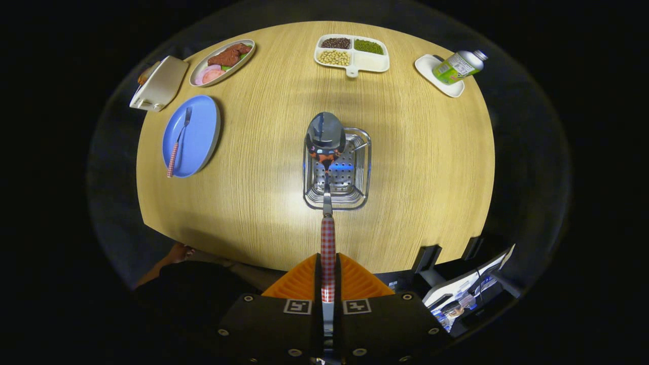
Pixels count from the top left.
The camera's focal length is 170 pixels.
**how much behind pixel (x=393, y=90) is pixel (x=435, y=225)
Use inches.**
1.5

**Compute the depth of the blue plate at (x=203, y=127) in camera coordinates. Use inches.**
10.0

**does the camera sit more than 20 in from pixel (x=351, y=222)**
no

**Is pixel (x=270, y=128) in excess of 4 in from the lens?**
yes

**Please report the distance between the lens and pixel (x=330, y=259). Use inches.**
4.6

